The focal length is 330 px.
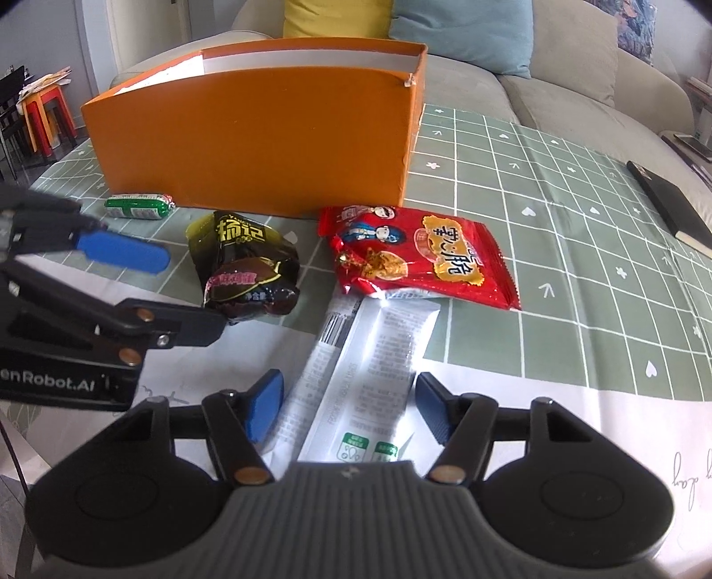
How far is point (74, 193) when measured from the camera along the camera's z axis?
0.993ft

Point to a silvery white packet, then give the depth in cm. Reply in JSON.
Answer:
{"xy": [370, 365], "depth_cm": 15.8}

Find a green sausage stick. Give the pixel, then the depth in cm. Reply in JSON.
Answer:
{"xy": [139, 207], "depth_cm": 23.9}

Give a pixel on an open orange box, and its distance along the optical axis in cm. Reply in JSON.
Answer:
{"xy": [267, 133], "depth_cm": 19.5}

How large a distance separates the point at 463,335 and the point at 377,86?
151 millimetres

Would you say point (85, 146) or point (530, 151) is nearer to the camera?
point (530, 151)

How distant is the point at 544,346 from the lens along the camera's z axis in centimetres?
17.9

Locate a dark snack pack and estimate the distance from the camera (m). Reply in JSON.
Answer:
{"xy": [249, 271], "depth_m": 0.168}

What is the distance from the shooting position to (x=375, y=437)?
0.425 ft

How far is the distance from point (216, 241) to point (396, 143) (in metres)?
0.123

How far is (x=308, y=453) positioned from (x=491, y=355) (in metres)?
0.114

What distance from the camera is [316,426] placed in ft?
0.447

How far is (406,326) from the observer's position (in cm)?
17.2

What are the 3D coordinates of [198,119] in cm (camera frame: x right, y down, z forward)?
(-10.8, -12.8, 19.1)

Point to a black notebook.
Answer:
(672, 205)

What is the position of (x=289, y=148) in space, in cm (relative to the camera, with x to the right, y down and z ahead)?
(-4.1, -10.0, 20.2)

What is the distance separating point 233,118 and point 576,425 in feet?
0.781

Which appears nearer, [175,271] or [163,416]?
[163,416]

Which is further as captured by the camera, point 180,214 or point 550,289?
point 180,214

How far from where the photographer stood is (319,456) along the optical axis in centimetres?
12.3

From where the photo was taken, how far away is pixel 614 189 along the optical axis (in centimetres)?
32.7

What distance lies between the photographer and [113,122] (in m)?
0.197

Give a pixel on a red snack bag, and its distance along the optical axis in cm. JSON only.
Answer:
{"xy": [418, 258], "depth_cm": 18.6}
